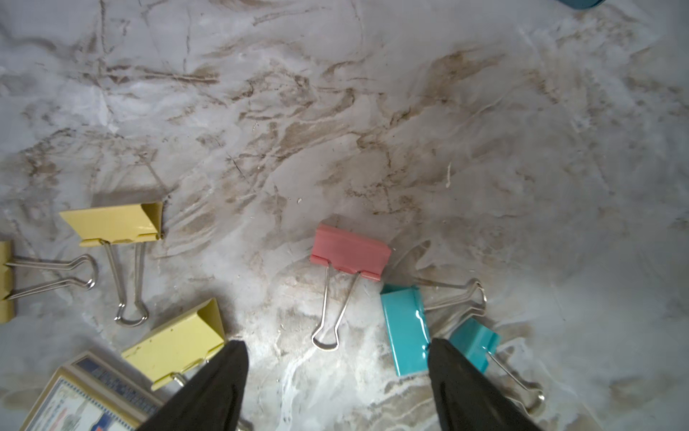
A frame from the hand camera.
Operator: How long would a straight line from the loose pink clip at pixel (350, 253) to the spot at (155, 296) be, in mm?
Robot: Roughly 140 mm.
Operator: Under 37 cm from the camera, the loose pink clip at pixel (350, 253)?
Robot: Yep
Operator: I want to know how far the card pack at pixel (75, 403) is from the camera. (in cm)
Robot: Roughly 14.7 cm from the viewpoint.
